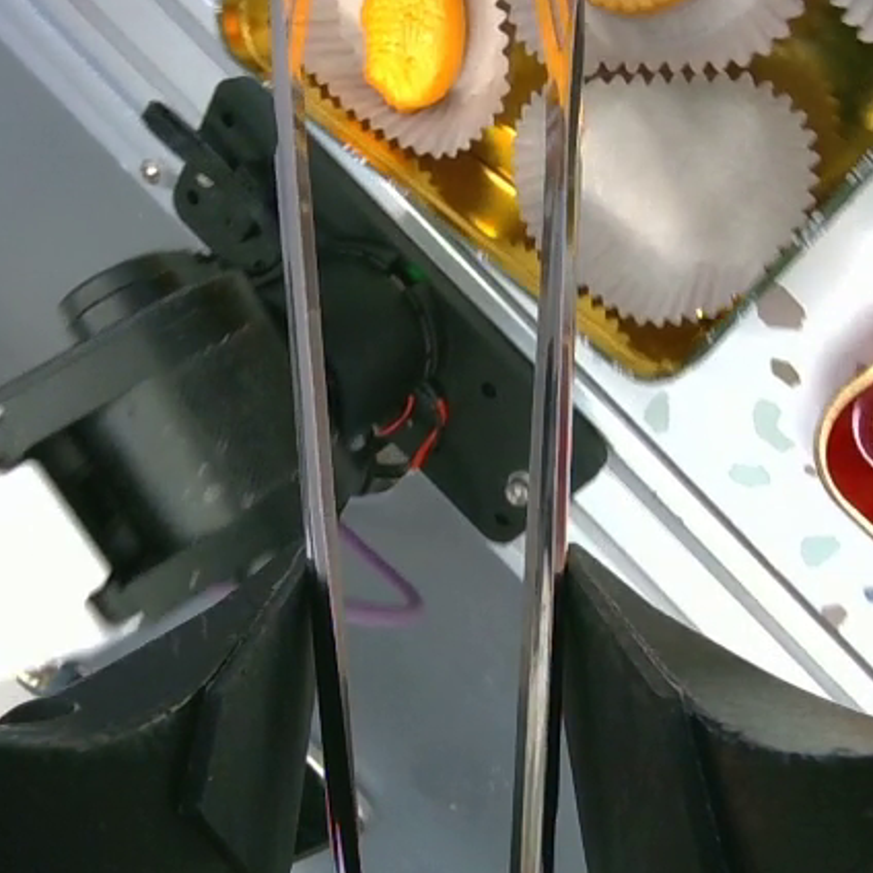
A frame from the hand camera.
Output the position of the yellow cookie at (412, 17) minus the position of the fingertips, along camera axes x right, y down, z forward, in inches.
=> -0.3, -5.7, 3.2
